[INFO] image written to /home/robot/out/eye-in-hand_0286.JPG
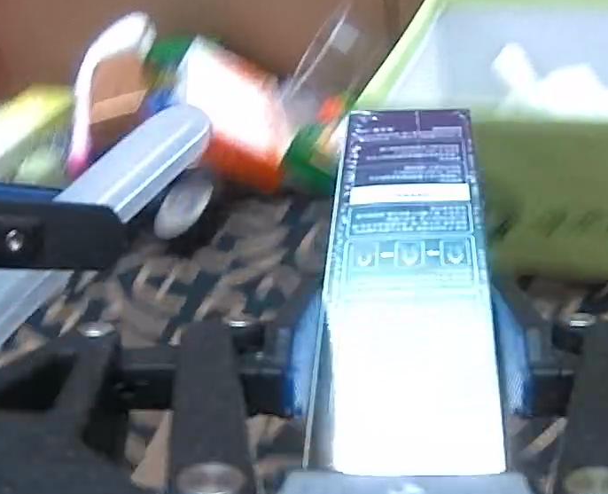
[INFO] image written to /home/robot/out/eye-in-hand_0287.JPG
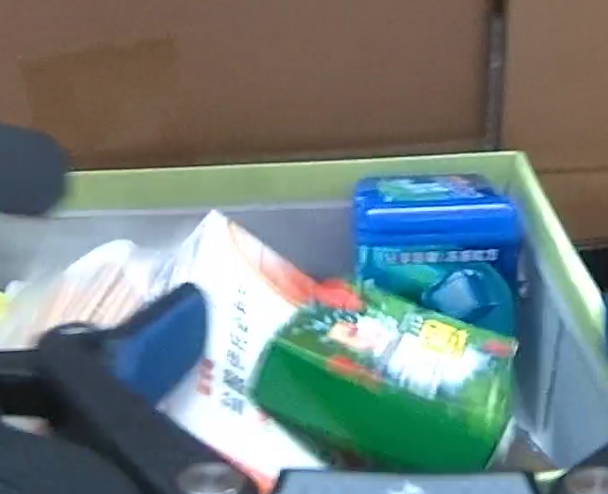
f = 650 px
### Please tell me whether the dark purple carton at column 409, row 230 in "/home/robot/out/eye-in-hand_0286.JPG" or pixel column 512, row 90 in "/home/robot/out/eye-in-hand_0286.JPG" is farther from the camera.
Pixel column 512, row 90 in "/home/robot/out/eye-in-hand_0286.JPG" is farther.

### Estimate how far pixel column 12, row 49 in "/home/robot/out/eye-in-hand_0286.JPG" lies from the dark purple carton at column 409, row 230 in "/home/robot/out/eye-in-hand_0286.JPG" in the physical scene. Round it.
Approximately 54 centimeters.

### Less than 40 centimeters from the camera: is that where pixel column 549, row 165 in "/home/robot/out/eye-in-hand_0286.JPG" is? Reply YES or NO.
YES

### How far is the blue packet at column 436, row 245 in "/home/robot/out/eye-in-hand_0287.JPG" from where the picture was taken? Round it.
Approximately 21 centimeters.

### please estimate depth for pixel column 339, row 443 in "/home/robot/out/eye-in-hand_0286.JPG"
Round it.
About 10 centimeters.

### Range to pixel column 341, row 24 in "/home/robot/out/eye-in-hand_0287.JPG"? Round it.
25 centimeters or so.

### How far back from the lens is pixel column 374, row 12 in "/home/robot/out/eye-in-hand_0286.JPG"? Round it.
Roughly 42 centimeters.

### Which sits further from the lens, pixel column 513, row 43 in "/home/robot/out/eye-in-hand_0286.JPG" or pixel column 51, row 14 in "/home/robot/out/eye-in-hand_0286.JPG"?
Pixel column 51, row 14 in "/home/robot/out/eye-in-hand_0286.JPG" is the more distant one.

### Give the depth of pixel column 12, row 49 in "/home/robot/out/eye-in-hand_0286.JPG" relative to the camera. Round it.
It's 55 centimeters away.

